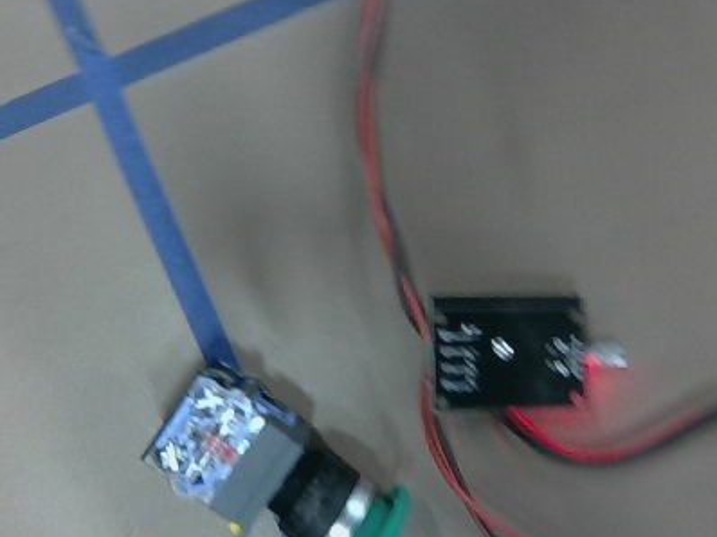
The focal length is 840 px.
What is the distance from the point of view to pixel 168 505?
282 millimetres

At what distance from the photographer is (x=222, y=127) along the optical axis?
0.27 m

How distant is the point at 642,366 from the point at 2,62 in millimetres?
230

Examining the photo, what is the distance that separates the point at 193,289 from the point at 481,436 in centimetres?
10.9

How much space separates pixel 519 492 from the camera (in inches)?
11.16

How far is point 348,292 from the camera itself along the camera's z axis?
0.28m

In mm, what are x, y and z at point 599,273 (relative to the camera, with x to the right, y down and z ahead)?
(80, 2, 277)

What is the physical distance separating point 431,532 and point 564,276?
0.323 ft

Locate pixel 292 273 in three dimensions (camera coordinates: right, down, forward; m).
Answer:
(-0.022, 0.002, 0.275)

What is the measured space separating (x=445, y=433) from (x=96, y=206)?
5.43 inches

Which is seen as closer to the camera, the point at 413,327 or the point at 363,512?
the point at 363,512

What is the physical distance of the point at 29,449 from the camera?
0.913 ft

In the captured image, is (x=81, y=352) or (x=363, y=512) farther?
(x=81, y=352)

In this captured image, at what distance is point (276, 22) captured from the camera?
0.27 m

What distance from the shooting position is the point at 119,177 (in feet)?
0.89

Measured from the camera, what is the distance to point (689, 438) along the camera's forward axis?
0.929 feet

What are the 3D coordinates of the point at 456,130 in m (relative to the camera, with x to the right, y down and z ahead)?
(0.032, -0.045, 0.272)

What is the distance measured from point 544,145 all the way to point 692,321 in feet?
0.25

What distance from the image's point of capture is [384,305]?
0.909ft

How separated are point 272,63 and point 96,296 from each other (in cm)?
9.5
